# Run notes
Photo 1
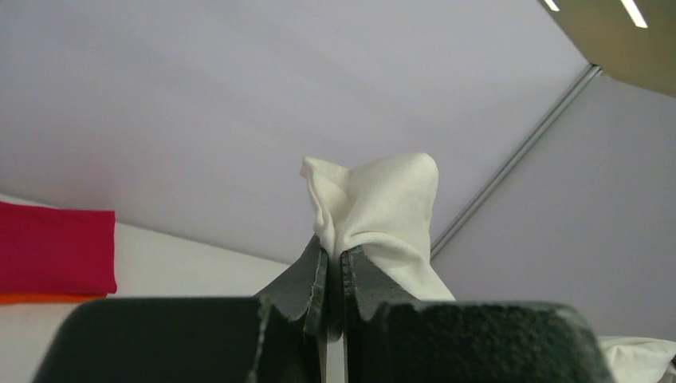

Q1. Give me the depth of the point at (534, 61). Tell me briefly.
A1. It's about 85.0cm away.

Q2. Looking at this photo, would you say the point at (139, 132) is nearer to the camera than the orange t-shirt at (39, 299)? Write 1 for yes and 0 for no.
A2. 0

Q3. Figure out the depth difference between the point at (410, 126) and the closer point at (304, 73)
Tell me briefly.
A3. 14.8cm.

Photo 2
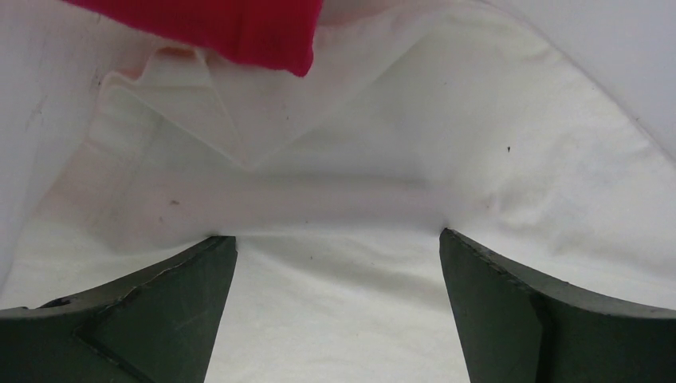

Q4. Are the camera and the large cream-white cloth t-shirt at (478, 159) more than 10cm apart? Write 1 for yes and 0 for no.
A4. 1

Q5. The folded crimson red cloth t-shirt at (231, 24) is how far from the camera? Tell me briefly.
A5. Close to 8.0cm.

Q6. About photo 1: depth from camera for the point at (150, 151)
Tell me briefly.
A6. The depth is 72.3cm.

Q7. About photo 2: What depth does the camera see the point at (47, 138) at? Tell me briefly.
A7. The depth is 12.1cm.

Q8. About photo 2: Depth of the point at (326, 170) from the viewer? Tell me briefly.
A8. Close to 13.8cm.

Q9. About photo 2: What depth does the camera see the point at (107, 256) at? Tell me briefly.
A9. Its depth is about 13.8cm.

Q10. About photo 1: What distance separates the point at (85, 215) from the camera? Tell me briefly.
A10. That's 69.7cm.

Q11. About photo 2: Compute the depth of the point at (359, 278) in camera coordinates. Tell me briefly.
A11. 16.0cm from the camera.

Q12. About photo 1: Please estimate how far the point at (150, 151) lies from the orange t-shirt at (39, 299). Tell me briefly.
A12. Around 32.0cm.

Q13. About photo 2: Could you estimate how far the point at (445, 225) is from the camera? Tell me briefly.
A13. 15.3cm from the camera.

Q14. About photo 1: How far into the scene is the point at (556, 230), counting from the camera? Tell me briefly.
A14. Approximately 90.4cm.

